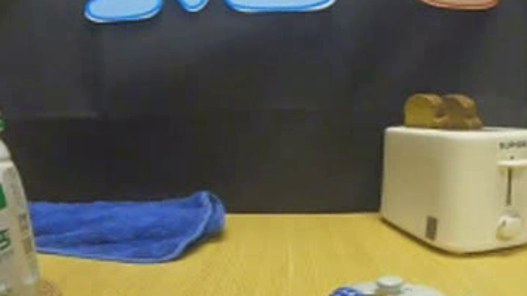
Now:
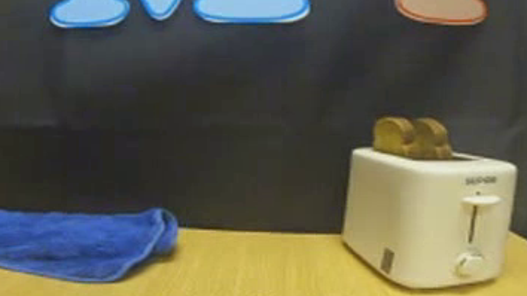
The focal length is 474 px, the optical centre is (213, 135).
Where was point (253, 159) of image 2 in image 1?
[288, 144]
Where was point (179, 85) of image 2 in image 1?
[213, 74]
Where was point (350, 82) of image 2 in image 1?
[377, 65]
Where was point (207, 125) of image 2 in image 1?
[242, 112]
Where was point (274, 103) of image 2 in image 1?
[306, 88]
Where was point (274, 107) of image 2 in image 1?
[306, 92]
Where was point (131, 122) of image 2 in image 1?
[168, 112]
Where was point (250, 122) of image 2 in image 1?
[284, 108]
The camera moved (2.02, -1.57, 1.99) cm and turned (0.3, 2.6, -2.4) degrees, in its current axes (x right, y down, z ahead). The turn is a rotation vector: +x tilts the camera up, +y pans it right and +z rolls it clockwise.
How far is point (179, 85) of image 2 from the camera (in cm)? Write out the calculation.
In image 1: (213, 74)
Lens distortion: too large to triangulate
Depth ≈ 61.9 cm
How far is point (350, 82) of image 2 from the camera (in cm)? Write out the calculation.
In image 1: (377, 65)
Lens distortion: too large to triangulate
Depth ≈ 60.9 cm
